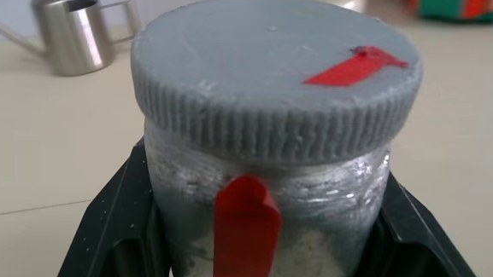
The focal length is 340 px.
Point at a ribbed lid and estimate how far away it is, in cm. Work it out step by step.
Location: (258, 54)
Opposite edges: (131, 69), (416, 91)
Size in pixels = √((416 - 131)² + (91 - 69)²) = 286 px
True size ≈ 4.7 cm
Distance = focal length × true size / size in pixels = 340 × 4.7 / 286 = 5.6 cm
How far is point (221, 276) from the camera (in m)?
0.060
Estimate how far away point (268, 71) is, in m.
0.054
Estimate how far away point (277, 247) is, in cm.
5.7
